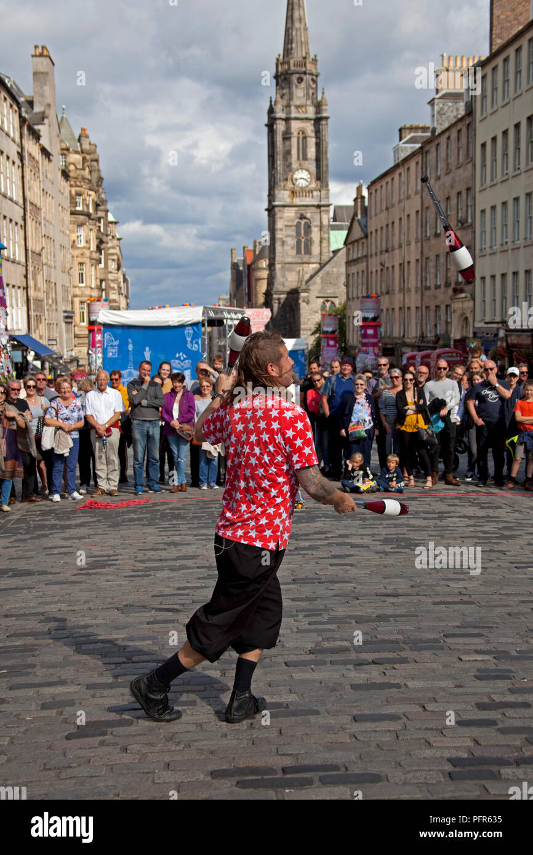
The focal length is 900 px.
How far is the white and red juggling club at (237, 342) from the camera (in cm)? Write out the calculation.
Endpoints: (250, 321), (226, 369)
True size ≈ 30.6 cm
Apparent size = sqrt((250 - 226)^2 + (369 - 321)^2) = 54 px
Depth = focal length * true size / apparent size = 900 * 30.6 / 54 = 510.0 cm
